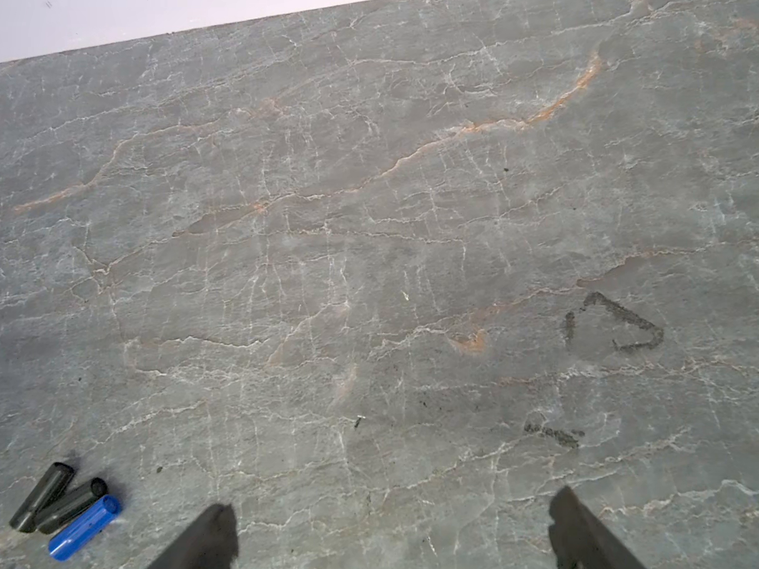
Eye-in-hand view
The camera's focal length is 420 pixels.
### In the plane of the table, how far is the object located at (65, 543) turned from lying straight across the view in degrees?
~40°.

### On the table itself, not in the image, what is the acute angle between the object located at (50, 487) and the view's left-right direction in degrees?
~61°.

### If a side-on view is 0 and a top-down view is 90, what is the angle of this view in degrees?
~61°.

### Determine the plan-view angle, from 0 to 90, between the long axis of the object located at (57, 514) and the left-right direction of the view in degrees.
~31°.

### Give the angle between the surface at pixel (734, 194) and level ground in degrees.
~0°.

